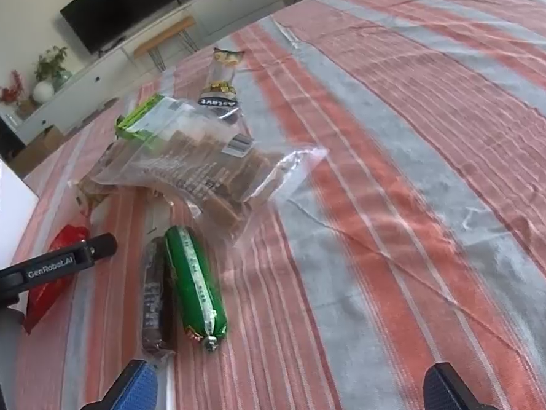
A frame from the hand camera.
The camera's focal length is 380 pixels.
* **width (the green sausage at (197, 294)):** 0.023 metres
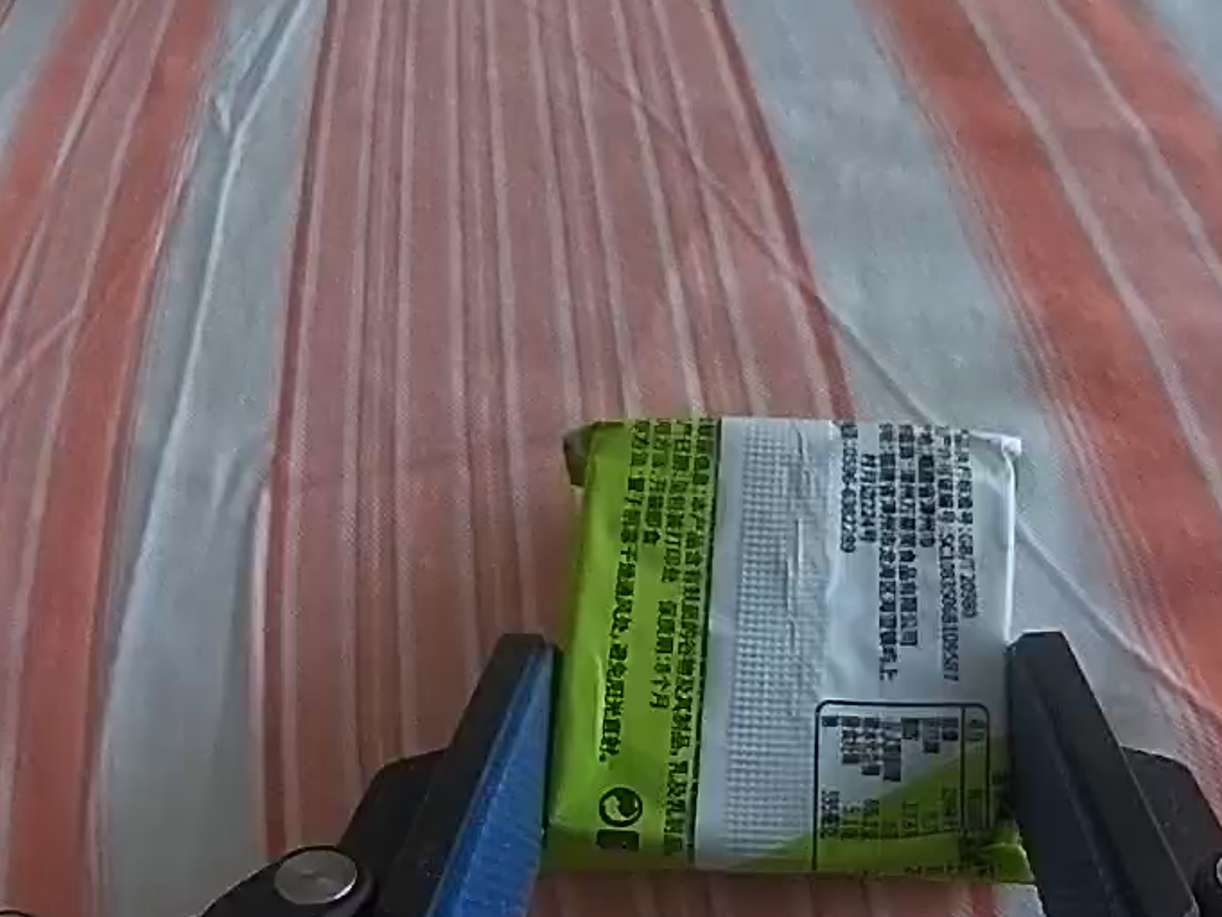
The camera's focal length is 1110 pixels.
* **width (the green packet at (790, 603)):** 0.047 metres
